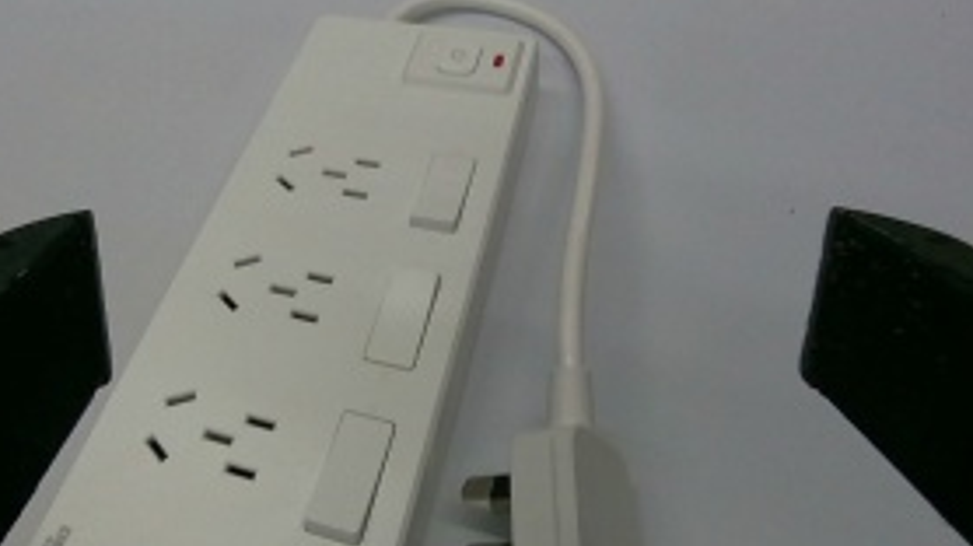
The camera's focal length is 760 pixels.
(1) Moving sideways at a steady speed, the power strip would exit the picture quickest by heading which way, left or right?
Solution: Left
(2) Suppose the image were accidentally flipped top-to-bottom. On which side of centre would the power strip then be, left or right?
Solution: Left
